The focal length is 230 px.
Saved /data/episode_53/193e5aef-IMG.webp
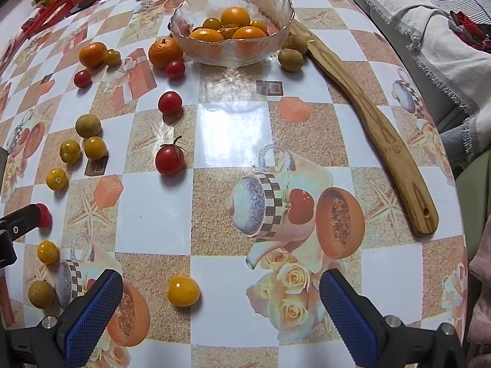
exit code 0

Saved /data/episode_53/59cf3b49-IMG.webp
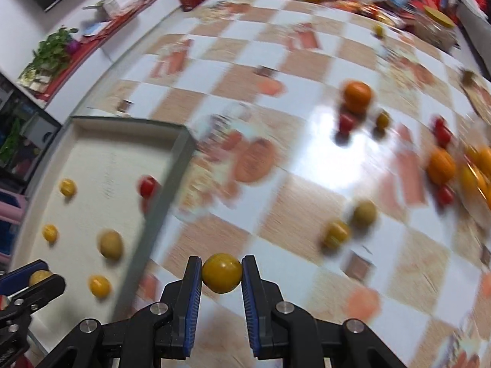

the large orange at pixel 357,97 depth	18.9 centimeters.
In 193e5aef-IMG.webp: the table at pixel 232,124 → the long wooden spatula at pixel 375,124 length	12.7 centimeters.
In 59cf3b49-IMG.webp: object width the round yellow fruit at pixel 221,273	2.1 centimeters.
